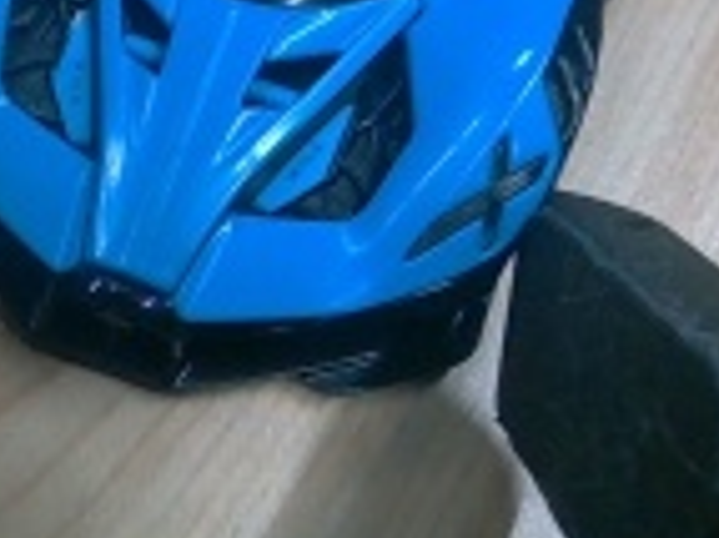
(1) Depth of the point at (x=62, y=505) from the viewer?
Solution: 10.1 cm
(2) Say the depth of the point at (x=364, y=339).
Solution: 10.2 cm
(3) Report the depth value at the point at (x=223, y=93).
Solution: 9.2 cm
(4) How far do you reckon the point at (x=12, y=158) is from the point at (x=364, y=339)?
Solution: 3.6 cm
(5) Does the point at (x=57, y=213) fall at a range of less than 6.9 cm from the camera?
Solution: no
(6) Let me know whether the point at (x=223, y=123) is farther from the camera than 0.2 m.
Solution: no
